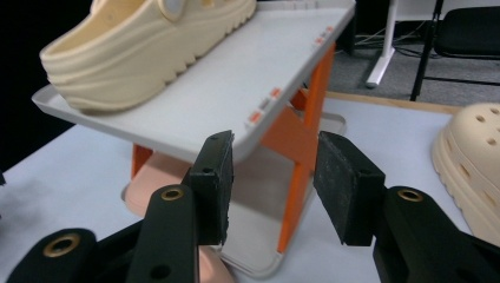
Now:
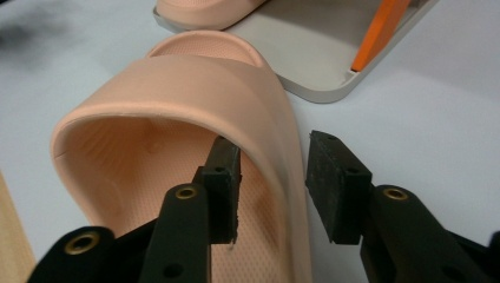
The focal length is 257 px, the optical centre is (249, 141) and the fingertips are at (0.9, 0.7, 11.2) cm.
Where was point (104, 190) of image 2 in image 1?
out of view
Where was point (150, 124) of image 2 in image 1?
out of view
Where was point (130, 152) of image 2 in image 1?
out of view
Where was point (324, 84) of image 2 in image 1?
[261, 263]
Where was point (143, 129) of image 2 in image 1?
out of view
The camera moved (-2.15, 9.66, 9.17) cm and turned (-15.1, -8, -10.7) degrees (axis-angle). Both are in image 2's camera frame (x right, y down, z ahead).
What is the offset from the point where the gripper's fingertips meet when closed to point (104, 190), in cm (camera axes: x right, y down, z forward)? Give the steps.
In image 1: out of view, so can't triangulate
Depth ~ 12.7 cm
Right of the camera = (x - centre x) * depth / focal length = (104 - 249) * 12.7 / 257 = -7.2 cm
Down from the camera = (y - centre y) * depth / focal length = (190 - 141) * 12.7 / 257 = 2.4 cm
From the fingertips = (right, down, depth) - fingertips = (-7.2, 2.4, 12.7) - (0.9, 0.7, 11.2) = (-8.1, 1.7, 1.5) cm
If I closed now, would that point be between the fingertips? no
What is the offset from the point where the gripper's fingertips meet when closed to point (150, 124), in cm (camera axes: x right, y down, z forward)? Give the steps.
In image 1: out of view, so can't triangulate
Depth ~ 15.8 cm
Right of the camera = (x - centre x) * depth / focal length = (150 - 249) * 15.8 / 257 = -6.1 cm
Down from the camera = (y - centre y) * depth / focal length = (124 - 141) * 15.8 / 257 = -1.0 cm
From the fingertips = (right, down, depth) - fingertips = (-6.1, -1.0, 15.8) - (0.9, 0.7, 11.2) = (-7.0, -1.7, 4.6) cm
If I closed now, would that point be between the fingertips? no
